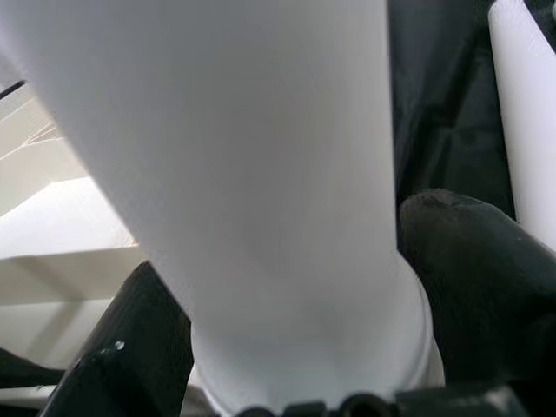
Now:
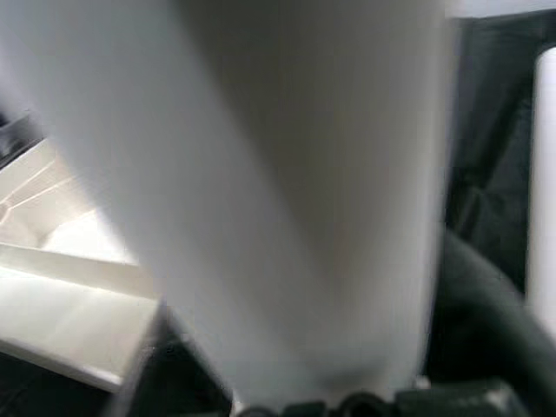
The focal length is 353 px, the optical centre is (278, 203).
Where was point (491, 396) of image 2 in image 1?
on the gripper
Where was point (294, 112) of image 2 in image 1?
out of view
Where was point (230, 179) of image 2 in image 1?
out of view
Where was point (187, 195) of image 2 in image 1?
out of view
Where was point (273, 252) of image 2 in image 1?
out of view
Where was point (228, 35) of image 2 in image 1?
out of view
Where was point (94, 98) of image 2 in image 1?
out of view
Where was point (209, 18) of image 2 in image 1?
out of view
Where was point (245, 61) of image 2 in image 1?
out of view
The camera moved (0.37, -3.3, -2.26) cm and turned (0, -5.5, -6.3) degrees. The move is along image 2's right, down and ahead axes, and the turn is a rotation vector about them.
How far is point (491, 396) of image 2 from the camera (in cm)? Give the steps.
Match in image 1: it moves with the camera, so can't triangulate
Depth: about 5.1 cm
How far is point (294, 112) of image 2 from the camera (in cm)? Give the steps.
Match in image 1: out of view, so can't triangulate
Depth: about 4.5 cm
